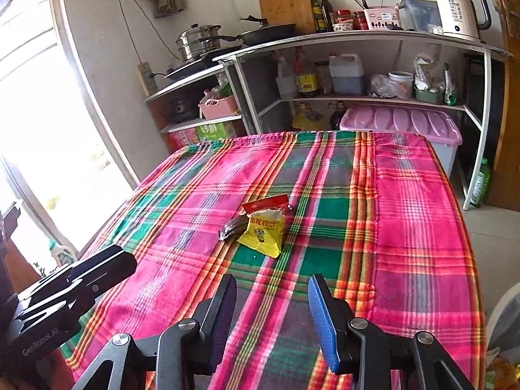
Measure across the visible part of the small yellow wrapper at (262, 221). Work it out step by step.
Real size ≈ 5.7 cm
Edge pixels: (258, 251), (266, 198)
Apparent size = sqrt((266 - 258)^2 + (251 - 198)^2) = 54 px
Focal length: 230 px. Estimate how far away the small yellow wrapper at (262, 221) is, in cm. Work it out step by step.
Distance = focal length * real size / apparent size = 230 * 5.7 / 54 = 24.3 cm
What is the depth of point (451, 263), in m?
0.162
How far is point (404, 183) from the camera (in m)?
0.253
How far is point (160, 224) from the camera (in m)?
0.328
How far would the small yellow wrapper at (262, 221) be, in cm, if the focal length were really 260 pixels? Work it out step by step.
Distance = focal length * real size / apparent size = 260 * 5.7 / 54 = 27.4 cm
